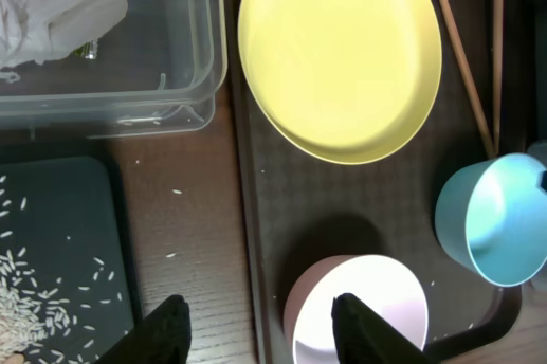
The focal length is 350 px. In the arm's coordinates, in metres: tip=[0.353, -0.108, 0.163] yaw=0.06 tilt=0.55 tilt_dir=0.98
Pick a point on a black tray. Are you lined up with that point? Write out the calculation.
Black tray: at (329, 210)
Where the gripper would land: (177, 229)
Error right in the image ≈ 0.127 m
Error up in the image ≈ 0.012 m
Image right, in the arm's axes = (cos(yaw), sin(yaw)) = (cos(0.06), sin(0.06)) = (0.998, 0.060)
Image up, in the arm's axes = (-sin(yaw), cos(yaw)) = (-0.060, 0.998)
Move = error right × image right + error up × image up = 0.127 × (0.998, 0.060) + 0.012 × (-0.060, 0.998) = (0.126, 0.020) m
Goal = tip + move = (0.353, -0.108) + (0.126, 0.020) = (0.479, -0.088) m
Length of the move = √(0.126² + 0.020²) = 0.128 m
Lined up (within 0.02 m)? 0.128 ≥ 0.02, so no
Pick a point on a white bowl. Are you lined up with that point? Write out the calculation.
White bowl: at (374, 276)
Where the gripper would land: (177, 229)
Error right in the image ≈ 0.157 m
Error up in the image ≈ -0.042 m
Image right, in the arm's axes = (cos(yaw), sin(yaw)) = (cos(0.06), sin(0.06)) = (0.998, 0.060)
Image up, in the arm's axes = (-sin(yaw), cos(yaw)) = (-0.060, 0.998)
Move = error right × image right + error up × image up = 0.157 × (0.998, 0.060) + (-0.042) × (-0.060, 0.998) = (0.159, -0.032) m
Goal = tip + move = (0.353, -0.108) + (0.159, -0.032) = (0.512, -0.140) m
Length of the move = √(0.159² + (-0.032)²) = 0.162 m
Lined up (within 0.02 m)? 0.162 ≥ 0.02, so no
